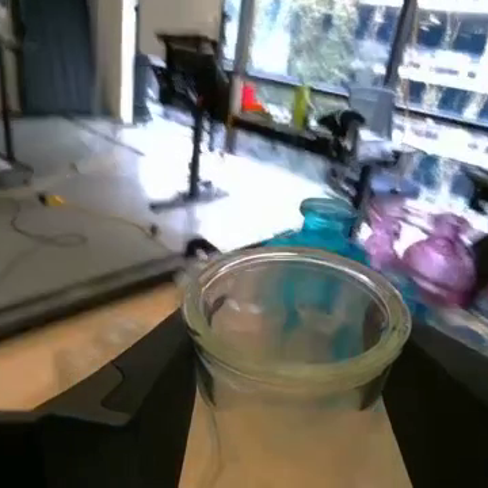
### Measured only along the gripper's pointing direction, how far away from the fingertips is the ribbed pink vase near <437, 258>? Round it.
24 centimeters

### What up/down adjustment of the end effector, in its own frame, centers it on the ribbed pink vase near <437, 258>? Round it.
Down by 7 centimeters

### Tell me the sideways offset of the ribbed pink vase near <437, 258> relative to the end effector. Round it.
Right by 15 centimeters

